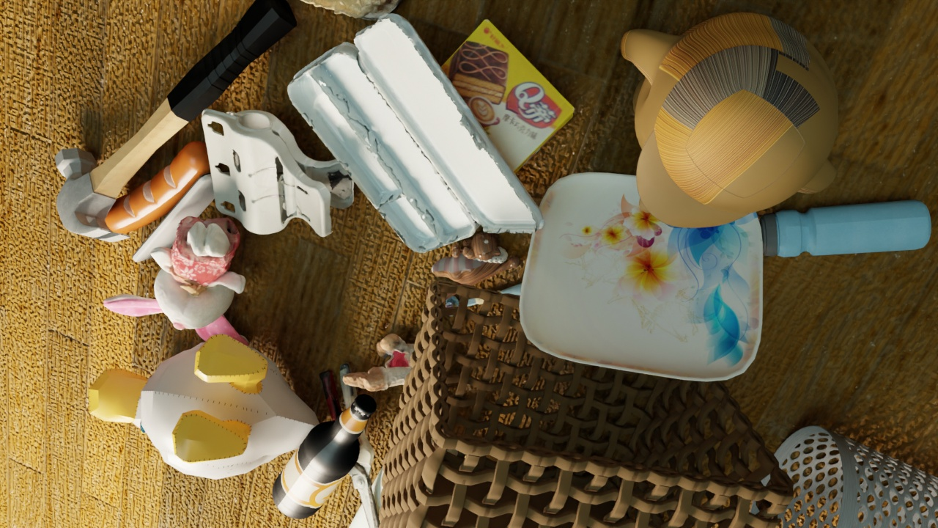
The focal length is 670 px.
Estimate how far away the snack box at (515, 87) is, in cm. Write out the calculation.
Endpoints: (457, 48), (547, 140)
Real span ≈ 11.0 cm
Span in pixels = sqrt((547 - 457)^2 + (140 - 48)^2) = 129 px
Depth = focal length * real span / span in pixels = 670 * 11.0 / 129 = 57.1 cm
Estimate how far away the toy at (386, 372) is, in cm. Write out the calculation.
Endpoints: (346, 385), (397, 335)
Real span ≈ 7.6 cm
Span in pixels = sqrt((397 - 346)^2 + (385 - 335)^2) = 71 px
Depth = focal length * real span / span in pixels = 670 * 7.6 / 71 = 71.7 cm
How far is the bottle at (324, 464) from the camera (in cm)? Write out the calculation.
Endpoints: (372, 398), (281, 512)
Real span ≈ 15.4 cm
Span in pixels = sqrt((372 - 281)^2 + (512 - 398)^2) = 146 px
Depth = focal length * real span / span in pixels = 670 * 15.4 / 146 = 70.7 cm
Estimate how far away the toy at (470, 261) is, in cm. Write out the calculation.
Endpoints: (431, 271), (520, 260)
Real span ≈ 8.7 cm
Span in pixels = sqrt((520 - 431)^2 + (271 - 260)^2) = 90 px
Depth = focal length * real span / span in pixels = 670 * 8.7 / 90 = 64.8 cm
